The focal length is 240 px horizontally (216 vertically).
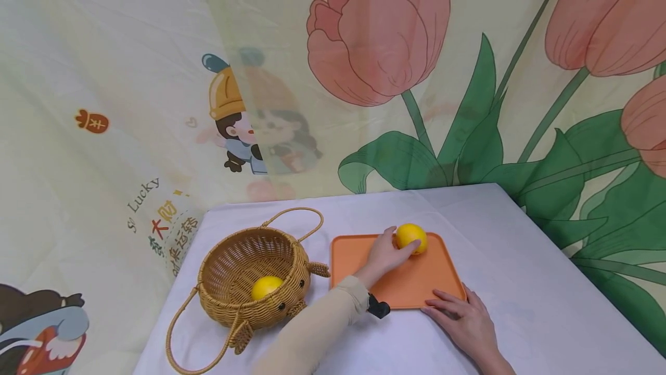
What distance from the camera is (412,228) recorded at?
0.631 metres

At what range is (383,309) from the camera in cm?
47.2

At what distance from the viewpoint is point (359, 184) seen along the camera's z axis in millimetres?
793

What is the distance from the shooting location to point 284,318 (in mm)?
489

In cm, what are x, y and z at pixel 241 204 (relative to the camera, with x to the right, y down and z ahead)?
(-31.4, 6.3, 83.2)

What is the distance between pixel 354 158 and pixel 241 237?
38.5 centimetres

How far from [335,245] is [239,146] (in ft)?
1.311

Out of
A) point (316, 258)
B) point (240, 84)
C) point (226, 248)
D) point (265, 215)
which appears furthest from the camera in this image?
point (265, 215)

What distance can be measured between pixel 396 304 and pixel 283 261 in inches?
11.87

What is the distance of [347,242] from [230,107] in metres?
0.485

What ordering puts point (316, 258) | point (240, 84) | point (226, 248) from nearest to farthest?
point (240, 84) < point (226, 248) < point (316, 258)

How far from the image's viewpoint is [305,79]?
0.526 m

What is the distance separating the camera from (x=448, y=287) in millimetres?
563

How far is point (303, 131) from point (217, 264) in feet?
1.366

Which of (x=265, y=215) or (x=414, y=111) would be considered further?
(x=265, y=215)

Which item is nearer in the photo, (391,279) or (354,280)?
(354,280)

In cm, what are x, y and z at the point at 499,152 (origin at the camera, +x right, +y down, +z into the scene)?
(51.2, -12.4, 76.0)

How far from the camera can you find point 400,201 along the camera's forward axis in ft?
2.694

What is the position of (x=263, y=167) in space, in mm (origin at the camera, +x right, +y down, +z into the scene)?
(-208, -67, 723)

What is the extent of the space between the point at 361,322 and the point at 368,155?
47.2 centimetres

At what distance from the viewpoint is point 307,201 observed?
828mm

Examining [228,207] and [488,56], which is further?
[228,207]

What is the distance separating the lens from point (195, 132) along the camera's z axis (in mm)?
623
